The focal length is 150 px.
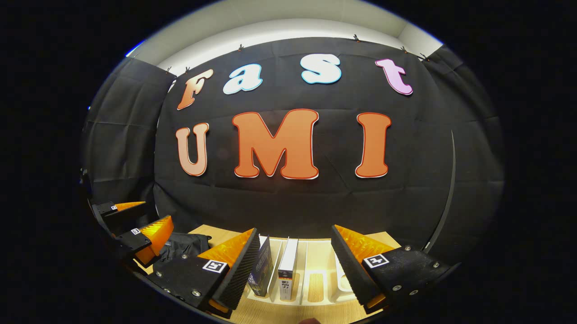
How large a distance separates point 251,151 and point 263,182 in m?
0.153

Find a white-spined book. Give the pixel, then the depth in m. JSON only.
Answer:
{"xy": [287, 272], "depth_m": 0.215}

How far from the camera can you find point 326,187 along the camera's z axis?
57.2cm

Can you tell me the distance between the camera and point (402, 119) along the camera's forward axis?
0.497 m

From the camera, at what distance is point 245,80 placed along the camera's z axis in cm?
55.3

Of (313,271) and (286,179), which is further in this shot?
(286,179)

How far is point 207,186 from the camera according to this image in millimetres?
649

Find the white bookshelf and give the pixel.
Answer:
(315, 299)

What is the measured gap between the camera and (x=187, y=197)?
2.271ft

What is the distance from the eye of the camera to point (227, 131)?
1.895 ft

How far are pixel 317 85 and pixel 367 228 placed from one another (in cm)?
80.5

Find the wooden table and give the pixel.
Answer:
(279, 315)

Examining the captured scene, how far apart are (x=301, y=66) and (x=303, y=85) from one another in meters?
0.133

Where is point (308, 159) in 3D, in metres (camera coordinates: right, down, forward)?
(0.071, -0.030, 0.551)

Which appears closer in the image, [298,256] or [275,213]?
[298,256]

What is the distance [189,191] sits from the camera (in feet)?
2.229

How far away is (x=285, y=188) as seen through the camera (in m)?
0.590

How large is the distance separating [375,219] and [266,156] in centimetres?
62.2

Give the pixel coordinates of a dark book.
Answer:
[261,270]

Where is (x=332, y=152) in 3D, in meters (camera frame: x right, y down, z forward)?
(0.167, -0.060, 0.544)
